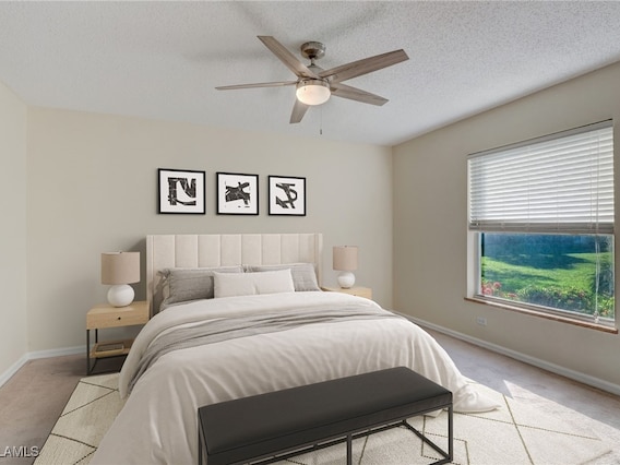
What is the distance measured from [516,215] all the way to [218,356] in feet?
10.7

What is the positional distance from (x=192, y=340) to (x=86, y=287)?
235 centimetres

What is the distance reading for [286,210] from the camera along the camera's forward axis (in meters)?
4.81

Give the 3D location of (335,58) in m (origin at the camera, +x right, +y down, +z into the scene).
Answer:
(0.20, -1.33, 2.73)

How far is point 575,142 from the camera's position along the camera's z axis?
3175mm

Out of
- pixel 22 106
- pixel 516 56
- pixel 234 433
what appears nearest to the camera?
pixel 234 433

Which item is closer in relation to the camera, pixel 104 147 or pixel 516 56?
pixel 516 56

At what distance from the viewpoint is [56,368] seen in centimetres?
350

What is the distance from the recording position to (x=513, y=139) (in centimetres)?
370

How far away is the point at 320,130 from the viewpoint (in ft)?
15.3

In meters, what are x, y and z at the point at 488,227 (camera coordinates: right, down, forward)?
(2.02, -0.05, 4.04)

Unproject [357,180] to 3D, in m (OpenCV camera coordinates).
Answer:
(0.71, -0.77, 5.32)

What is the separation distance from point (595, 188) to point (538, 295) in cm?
117

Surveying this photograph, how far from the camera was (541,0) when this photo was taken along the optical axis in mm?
2077

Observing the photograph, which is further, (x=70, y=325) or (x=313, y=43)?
(x=70, y=325)

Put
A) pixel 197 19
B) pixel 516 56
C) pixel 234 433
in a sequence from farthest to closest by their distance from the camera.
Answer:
pixel 516 56, pixel 197 19, pixel 234 433

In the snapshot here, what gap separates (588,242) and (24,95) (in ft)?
17.7

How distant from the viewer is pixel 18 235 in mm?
3537

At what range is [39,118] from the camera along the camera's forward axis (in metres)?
3.78

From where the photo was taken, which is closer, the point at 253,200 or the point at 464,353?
the point at 464,353

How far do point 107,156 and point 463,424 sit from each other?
4233 mm

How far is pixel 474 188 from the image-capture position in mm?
4236

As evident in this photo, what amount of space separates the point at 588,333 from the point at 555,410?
0.86m
